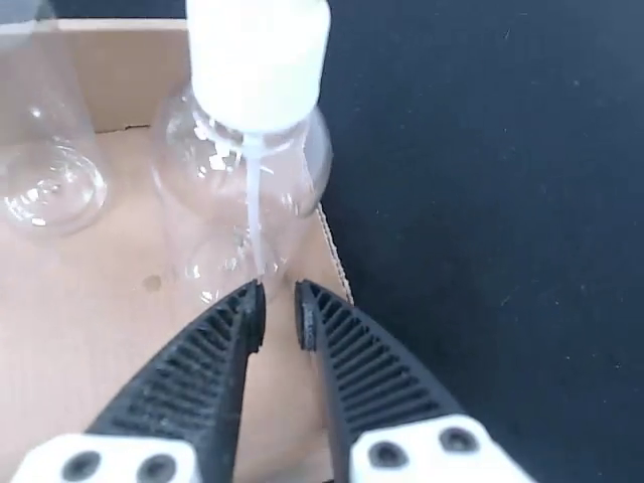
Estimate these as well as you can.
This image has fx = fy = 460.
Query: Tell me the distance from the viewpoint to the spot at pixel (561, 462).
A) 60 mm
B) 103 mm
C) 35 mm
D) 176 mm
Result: D
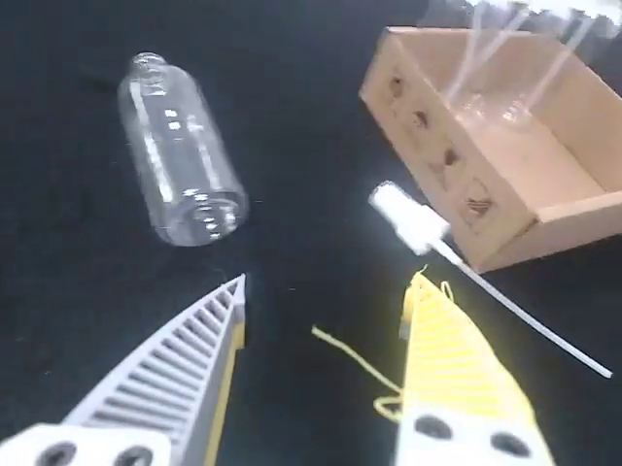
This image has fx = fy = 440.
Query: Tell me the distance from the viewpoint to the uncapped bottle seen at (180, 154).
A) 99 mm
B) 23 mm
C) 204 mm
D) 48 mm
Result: C
